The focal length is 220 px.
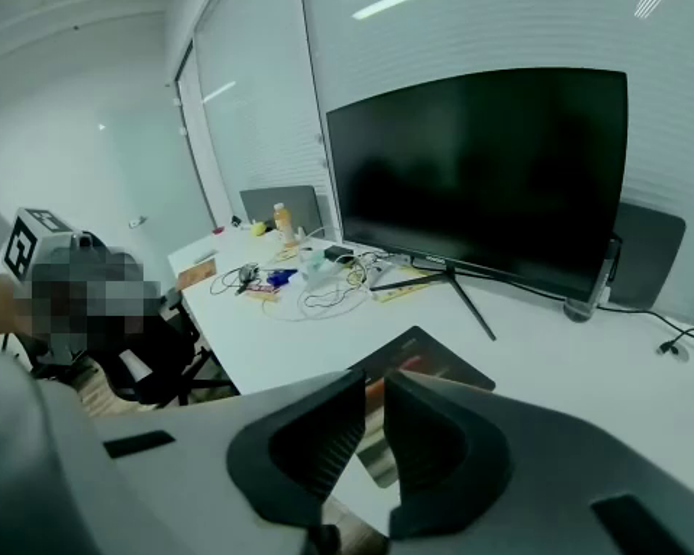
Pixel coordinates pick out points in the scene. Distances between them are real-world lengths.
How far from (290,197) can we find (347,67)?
0.60 m

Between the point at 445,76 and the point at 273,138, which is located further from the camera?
the point at 273,138

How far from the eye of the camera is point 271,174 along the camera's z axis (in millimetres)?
1056

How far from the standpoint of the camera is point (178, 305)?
3.555 feet

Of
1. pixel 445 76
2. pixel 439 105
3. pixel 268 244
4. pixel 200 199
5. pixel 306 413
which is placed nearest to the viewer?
pixel 306 413

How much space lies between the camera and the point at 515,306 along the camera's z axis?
1.393 feet

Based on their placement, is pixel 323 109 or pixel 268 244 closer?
pixel 323 109

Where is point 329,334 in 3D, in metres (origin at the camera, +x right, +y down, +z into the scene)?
(-0.040, 0.128, 0.490)

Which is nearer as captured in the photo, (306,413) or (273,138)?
(306,413)

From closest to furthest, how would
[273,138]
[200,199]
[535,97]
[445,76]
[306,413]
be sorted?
[306,413] < [535,97] < [445,76] < [273,138] < [200,199]

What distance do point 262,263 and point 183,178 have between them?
7.217 ft

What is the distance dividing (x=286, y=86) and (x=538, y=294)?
1.13 m

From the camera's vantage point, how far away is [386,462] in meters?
0.25

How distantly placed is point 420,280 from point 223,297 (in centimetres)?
64.6

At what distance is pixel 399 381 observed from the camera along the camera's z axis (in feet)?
0.32

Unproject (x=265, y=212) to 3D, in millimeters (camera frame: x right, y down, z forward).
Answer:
(-479, -376, 1226)

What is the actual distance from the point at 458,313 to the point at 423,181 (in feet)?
0.98

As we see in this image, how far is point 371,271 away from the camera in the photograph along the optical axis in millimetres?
635

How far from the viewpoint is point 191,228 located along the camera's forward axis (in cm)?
232.2

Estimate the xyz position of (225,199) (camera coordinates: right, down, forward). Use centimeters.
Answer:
(-105.9, -65.8, 172.1)

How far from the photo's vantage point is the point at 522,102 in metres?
0.20

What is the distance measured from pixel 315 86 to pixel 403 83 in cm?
35.6

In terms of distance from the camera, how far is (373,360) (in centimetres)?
40.5
